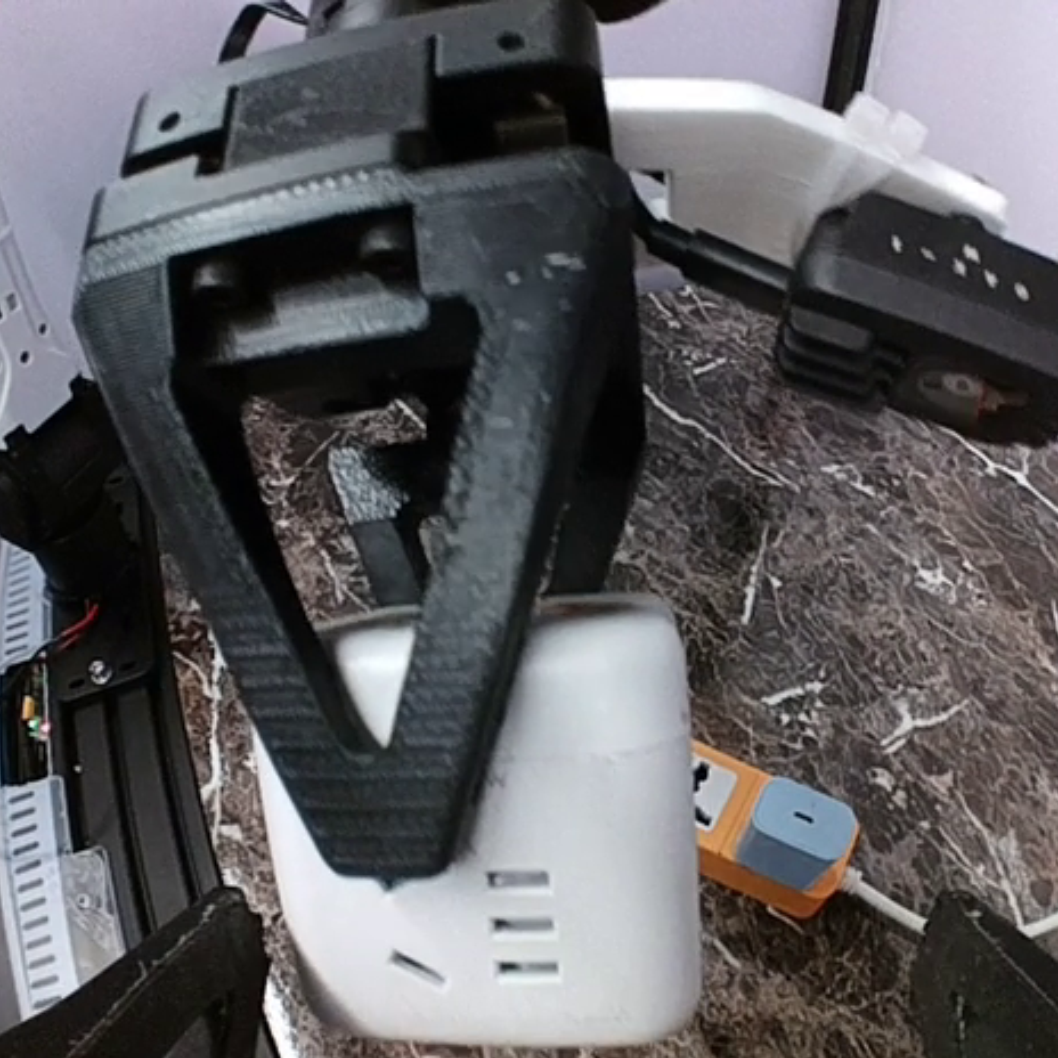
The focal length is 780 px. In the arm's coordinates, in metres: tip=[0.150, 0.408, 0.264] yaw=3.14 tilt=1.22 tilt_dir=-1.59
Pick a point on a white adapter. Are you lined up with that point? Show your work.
White adapter: at (555, 936)
Where the gripper would land, going straight down: (594, 947)
Gap right in the image ≈ -0.005 m
Gap up in the image ≈ -0.001 m
Image right, in the arm's axes = (cos(yaw), sin(yaw)) = (cos(3.14), sin(3.14)) = (-1.000, 0.002)
Image up, in the arm's axes = (-sin(yaw), cos(yaw)) = (-0.002, -1.000)
Move = gap right · image right + gap up · image up = -0.005 · (-1.000, 0.002) + (-0.001) · (-0.002, -1.000) = (0.005, 0.001) m
New position = tip + move = (0.150, 0.408) + (0.005, 0.001) = (0.155, 0.409) m
Length of the move = √(0.005² + 0.001²) = 0.005 m
Lined up (within 0.02 m)? 0.005 < 0.02, so yes
